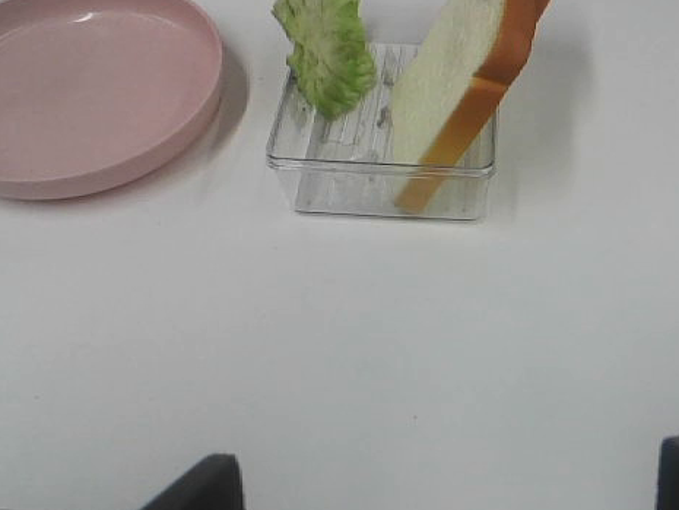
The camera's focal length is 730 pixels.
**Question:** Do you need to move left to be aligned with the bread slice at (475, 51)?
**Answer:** No

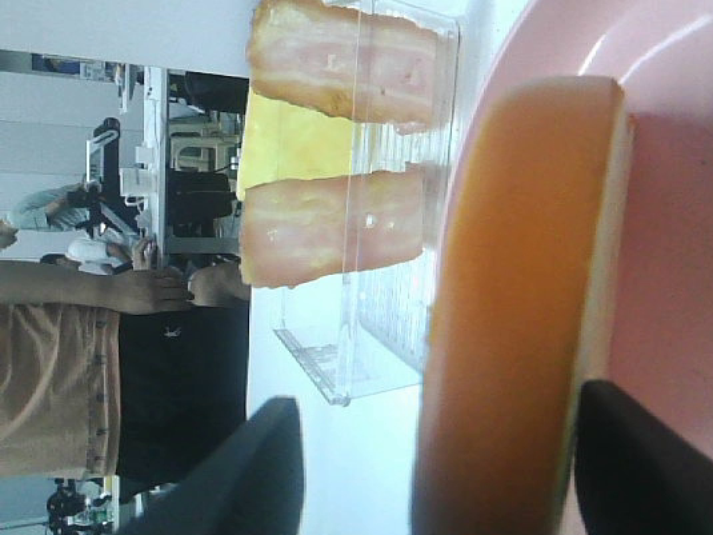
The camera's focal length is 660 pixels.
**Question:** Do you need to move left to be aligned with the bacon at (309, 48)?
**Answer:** Yes

